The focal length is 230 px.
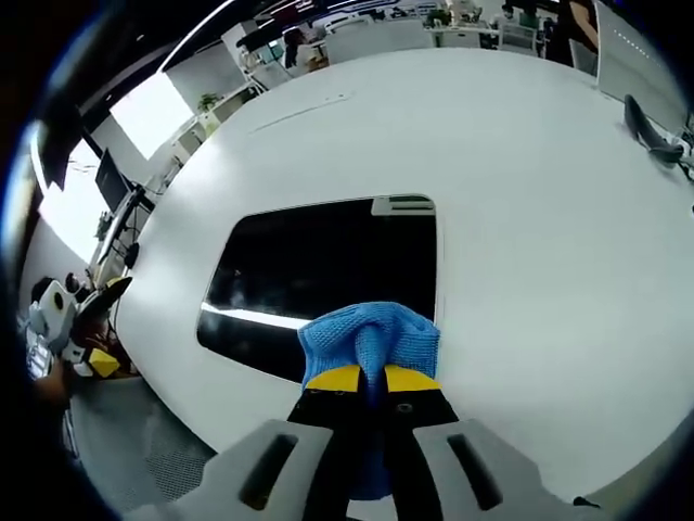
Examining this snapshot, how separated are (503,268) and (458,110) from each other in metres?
0.26

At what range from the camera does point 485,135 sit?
8.35 inches

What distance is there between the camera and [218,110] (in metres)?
2.60

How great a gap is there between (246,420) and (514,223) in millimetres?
273

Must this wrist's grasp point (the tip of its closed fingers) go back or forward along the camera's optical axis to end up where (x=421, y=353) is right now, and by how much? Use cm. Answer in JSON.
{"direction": "back", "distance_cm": 2.2}

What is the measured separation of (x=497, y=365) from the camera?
4.48 inches

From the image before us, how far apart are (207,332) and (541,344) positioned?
286 millimetres

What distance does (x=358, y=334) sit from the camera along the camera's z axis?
11.1 cm

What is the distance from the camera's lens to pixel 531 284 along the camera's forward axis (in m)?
0.13

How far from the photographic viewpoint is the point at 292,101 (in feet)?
1.65

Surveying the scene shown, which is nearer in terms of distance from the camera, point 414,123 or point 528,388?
point 528,388

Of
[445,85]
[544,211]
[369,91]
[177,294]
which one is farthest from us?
[369,91]

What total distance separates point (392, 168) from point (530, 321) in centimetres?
19.0

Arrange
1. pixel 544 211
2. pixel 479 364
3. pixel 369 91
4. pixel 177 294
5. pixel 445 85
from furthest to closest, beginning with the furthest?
pixel 369 91
pixel 445 85
pixel 177 294
pixel 544 211
pixel 479 364

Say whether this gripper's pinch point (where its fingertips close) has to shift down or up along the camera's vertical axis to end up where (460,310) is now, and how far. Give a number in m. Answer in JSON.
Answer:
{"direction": "up", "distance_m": 0.025}

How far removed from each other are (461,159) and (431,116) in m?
0.11

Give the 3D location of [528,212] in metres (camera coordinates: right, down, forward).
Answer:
(0.145, -0.044, 0.151)

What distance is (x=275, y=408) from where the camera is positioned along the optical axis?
0.14 m

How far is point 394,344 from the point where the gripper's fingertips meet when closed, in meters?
0.02

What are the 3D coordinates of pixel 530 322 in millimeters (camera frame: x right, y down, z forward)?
(116, 39, 117)

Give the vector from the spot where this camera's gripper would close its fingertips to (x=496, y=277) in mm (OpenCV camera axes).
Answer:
(85, -46, 11)

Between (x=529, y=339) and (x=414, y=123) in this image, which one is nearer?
(x=529, y=339)

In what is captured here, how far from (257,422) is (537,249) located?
0.26 m

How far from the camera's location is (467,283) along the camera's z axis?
14.3cm

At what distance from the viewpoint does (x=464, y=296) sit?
140 mm

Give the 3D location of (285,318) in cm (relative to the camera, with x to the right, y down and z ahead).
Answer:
(-5.6, 4.2, 16.7)

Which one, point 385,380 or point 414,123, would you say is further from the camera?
point 414,123
